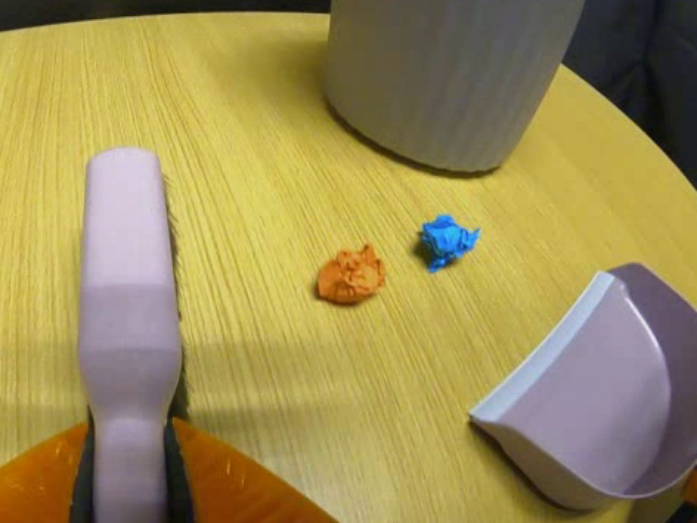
The point at x=219, y=247 sits 23.1 centimeters from the camera.
From the viewpoint of this photo, the point at x=353, y=495 is 17.4 centimeters away.
The distance from the point at x=219, y=247 to the point at x=350, y=67 is 17.4 centimeters.
Between the point at x=350, y=67 and the point at x=254, y=421, the more distant from the lens is the point at x=350, y=67.
The picture puts the point at x=203, y=151 at a depth of 27.6 centimeters.
In this image, the depth of the point at x=158, y=130 is roughly 27.8 centimeters.
Between the point at x=158, y=130 and the point at x=203, y=151, the distance is 3.7 centimeters.
